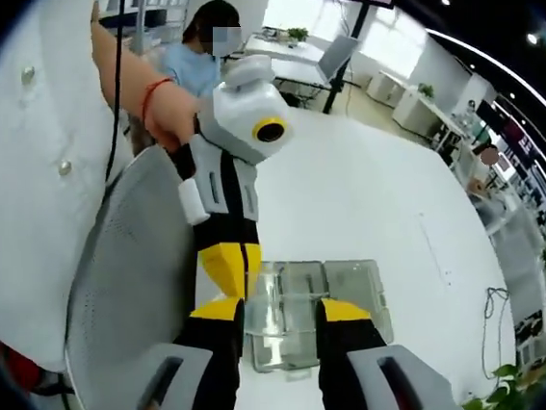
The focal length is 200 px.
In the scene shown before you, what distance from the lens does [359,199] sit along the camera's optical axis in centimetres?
47.5

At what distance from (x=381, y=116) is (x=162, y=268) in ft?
13.11

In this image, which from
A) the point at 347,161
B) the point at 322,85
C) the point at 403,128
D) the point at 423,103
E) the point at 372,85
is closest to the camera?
the point at 347,161

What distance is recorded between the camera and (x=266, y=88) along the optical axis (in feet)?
0.45

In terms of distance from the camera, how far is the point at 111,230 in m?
0.18

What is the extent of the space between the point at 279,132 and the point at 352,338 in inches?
5.87

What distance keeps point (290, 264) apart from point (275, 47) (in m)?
2.42

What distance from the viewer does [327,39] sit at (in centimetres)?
321.1

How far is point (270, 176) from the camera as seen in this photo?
1.508 ft

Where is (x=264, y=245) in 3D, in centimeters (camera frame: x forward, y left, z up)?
(35.1, 1.5, -7.1)

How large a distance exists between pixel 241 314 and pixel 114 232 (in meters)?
0.20

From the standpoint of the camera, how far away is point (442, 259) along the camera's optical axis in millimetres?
406

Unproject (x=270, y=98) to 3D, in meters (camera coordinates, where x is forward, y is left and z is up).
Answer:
(0.134, 0.003, 0.078)

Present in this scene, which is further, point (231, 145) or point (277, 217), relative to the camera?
point (277, 217)

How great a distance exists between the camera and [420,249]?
41.3cm

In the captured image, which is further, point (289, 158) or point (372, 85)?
point (372, 85)

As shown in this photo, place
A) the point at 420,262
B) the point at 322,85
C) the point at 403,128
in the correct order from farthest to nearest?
the point at 403,128
the point at 322,85
the point at 420,262

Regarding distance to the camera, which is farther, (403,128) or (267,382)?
(403,128)

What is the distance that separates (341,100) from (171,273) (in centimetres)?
365.9

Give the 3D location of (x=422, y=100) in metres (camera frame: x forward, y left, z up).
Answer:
(2.535, -2.620, 1.885)

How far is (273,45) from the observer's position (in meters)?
1.89

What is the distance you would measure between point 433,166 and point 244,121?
1.01 metres

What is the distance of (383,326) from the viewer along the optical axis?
0.850ft
